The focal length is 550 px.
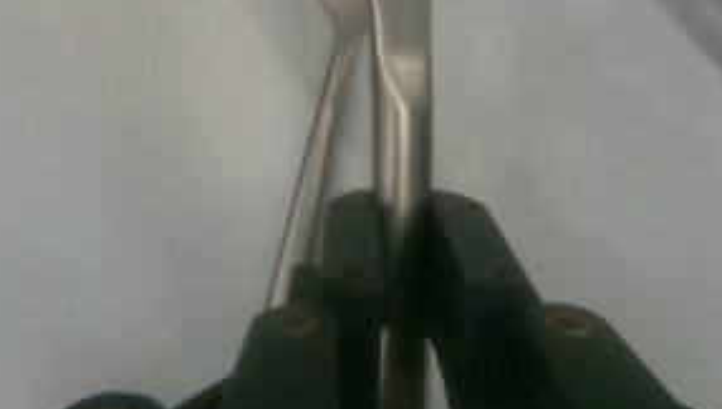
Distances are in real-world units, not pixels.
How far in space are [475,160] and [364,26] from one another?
1.84 inches

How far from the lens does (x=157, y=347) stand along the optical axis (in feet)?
0.478

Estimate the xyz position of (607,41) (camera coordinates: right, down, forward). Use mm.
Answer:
(67, -44, 149)

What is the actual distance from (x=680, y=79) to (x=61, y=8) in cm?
17.2

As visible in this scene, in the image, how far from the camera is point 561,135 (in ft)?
0.483

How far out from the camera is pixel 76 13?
0.501ft

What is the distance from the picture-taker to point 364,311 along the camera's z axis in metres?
0.067

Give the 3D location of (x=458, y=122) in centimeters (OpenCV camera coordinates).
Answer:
(2.6, -2.2, 14.8)

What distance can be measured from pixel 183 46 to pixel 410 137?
0.092 metres

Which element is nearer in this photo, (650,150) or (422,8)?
(422,8)

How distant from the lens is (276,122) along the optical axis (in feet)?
0.490

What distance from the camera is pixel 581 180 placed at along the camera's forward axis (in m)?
0.146

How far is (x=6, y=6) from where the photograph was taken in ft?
0.503

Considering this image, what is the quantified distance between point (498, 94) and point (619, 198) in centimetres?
4.2

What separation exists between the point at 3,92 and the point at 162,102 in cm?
4.6

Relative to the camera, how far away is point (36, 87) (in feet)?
0.496

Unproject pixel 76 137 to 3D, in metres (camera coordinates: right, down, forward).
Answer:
(-0.079, -0.019, 0.150)

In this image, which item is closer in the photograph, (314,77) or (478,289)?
(478,289)

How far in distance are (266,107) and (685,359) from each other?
0.128 m

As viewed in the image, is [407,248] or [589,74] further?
[589,74]

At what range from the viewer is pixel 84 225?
148 millimetres
